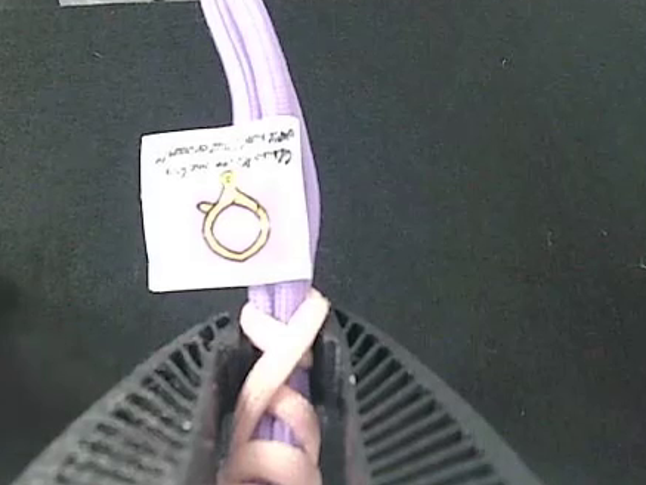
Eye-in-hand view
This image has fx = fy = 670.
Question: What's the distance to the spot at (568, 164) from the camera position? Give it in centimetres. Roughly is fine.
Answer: 36 centimetres

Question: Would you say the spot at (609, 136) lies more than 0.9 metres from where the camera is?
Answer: no

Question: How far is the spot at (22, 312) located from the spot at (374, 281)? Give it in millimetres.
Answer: 180 millimetres

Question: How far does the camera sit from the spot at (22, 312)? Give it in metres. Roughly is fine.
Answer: 0.34 metres

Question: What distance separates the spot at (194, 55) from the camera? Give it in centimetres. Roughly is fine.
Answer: 39 centimetres

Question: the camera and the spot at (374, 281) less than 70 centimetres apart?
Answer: yes

